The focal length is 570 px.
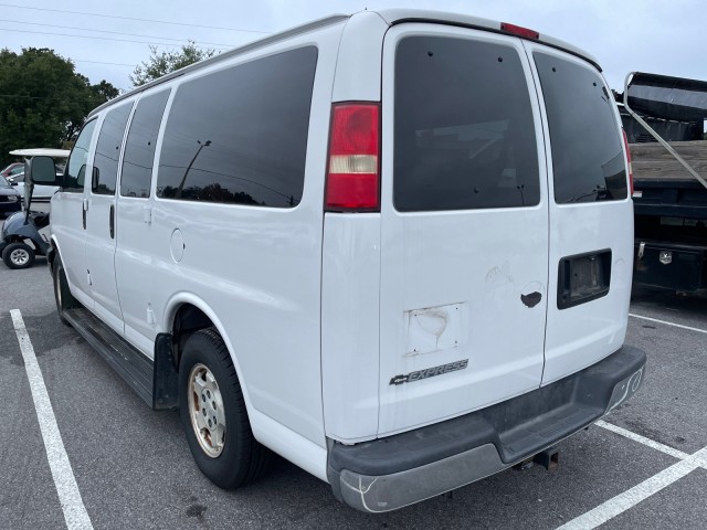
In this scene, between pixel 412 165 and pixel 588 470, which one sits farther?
pixel 588 470

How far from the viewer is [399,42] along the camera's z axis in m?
2.06

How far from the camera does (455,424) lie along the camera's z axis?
2.26 m

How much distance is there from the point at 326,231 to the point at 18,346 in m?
4.71

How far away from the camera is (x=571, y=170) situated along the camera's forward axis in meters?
2.66

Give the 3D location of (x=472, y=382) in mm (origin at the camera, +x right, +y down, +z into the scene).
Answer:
(478, 473, 2285)

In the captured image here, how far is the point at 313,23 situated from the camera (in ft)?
7.34

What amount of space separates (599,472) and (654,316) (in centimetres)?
397

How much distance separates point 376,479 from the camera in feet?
6.39

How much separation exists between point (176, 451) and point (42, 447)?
2.68ft

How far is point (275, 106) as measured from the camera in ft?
7.75

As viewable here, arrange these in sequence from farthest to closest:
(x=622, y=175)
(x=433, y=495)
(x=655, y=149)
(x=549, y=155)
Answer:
(x=655, y=149), (x=622, y=175), (x=549, y=155), (x=433, y=495)

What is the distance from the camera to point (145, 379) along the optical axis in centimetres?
346

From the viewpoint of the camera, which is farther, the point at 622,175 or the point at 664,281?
the point at 664,281

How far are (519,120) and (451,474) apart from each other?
1.46 metres

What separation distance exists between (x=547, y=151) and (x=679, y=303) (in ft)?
19.0

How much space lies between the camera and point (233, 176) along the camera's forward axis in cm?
258

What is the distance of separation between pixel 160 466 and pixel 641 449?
2.82m

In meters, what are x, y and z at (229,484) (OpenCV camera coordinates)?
(-0.62, 1.09, 2.83)

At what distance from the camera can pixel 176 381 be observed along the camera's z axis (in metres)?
3.32

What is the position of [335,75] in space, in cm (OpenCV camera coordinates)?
(-7, -68, 204)

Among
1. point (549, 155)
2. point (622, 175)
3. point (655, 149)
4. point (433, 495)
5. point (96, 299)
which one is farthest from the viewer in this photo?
point (655, 149)

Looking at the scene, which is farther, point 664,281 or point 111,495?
point 664,281
